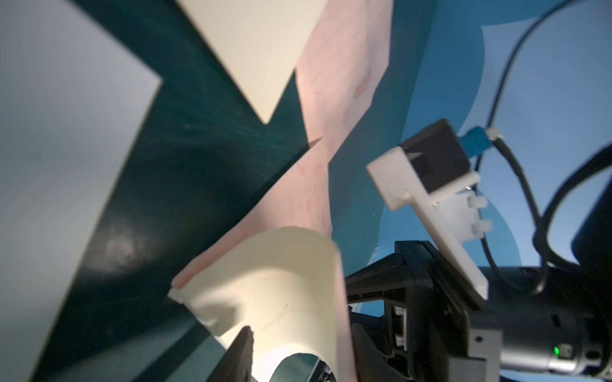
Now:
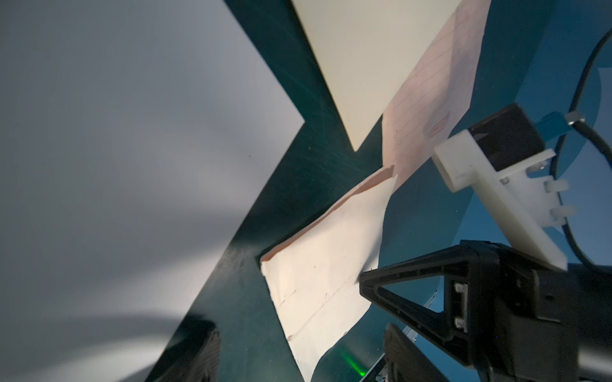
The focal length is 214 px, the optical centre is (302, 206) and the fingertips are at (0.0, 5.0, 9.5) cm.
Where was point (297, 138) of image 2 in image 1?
[156, 114]
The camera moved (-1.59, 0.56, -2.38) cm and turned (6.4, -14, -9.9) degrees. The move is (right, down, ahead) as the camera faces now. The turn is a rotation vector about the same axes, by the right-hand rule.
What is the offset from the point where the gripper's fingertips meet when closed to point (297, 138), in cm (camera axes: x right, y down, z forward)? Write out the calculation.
In image 1: (156, 114)
Lens distortion: small
Corrected for the turn = (156, 114) rotated by (-6.4, 14, 9.9) degrees = (240, 134)
Disparity in x = 240 - 297 = -57 px
Pixels from centre = 240 - 302 = -62 px
Depth = (focal length * move right - pixels from centre * move ahead) / disparity = (214 * (-1.59) - (-62) * (-2.38)) / (-57) = (-340.26 - 147.56) / (-57) = -487.82 / (-57) = 8.6 cm
Right of the camera ~ -0.2 cm
Down from the camera ~ -2.5 cm
From the fingertips = (right, down, depth) - fingertips = (-0.2, -2.5, 8.6) - (0.0, 5.0, 9.5) = (-0.2, -7.5, -0.9) cm
Is that point where the fingertips would close? no
